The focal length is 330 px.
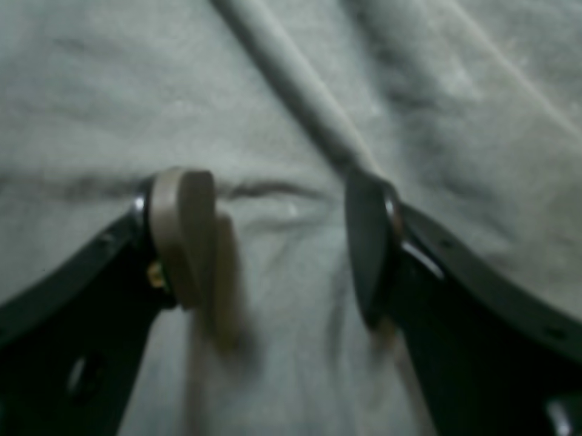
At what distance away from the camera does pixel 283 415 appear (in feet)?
0.460

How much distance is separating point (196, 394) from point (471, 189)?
146mm

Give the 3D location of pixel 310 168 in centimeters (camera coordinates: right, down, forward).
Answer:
(0.8, -2.1, 14.5)

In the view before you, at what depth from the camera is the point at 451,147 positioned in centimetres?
13.7

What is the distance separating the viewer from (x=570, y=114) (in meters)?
0.136

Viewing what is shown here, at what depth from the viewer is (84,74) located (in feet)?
0.528

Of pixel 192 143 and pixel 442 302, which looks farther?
pixel 192 143

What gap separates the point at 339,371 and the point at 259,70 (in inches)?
5.38

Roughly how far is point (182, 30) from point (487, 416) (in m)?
0.182

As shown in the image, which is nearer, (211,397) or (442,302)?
(442,302)

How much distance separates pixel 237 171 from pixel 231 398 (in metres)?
0.099

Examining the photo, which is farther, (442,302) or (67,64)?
(67,64)

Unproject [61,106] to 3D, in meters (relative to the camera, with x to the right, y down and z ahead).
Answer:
(-0.115, -0.056, 0.161)

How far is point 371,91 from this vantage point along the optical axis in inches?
5.77

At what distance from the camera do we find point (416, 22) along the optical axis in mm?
137

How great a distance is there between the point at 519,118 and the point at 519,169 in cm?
2.0

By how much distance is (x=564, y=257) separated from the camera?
0.131 m

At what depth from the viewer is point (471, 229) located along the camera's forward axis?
0.137m

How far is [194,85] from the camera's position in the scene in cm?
15.6

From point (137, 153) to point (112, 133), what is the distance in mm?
17

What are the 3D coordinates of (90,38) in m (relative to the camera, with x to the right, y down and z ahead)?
(-0.100, -0.090, 0.161)
